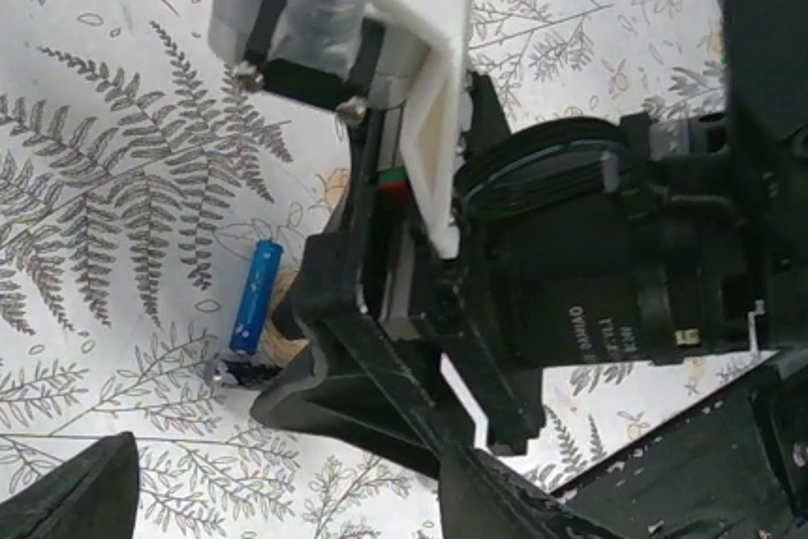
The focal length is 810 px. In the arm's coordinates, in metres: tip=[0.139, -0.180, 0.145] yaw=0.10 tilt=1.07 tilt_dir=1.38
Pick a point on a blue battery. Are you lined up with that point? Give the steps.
Blue battery: at (267, 252)
Going straight down, the gripper lands at: (104, 465)
Error right in the image ≈ 0.055 m
Error up in the image ≈ 0.078 m
Image right, in the arm's axes = (cos(yaw), sin(yaw)) = (cos(0.10), sin(0.10)) = (0.995, 0.100)
Image up, in the arm's axes = (-sin(yaw), cos(yaw)) = (-0.100, 0.995)
Move = error right × image right + error up × image up = 0.055 × (0.995, 0.100) + 0.078 × (-0.100, 0.995) = (0.047, 0.083) m
Target = tip + move = (0.139, -0.180) + (0.047, 0.083) = (0.186, -0.097) m
Length of the move = √(0.047² + 0.083²) = 0.095 m
Lined up (within 0.02 m)? 0.095 ≥ 0.02, so no
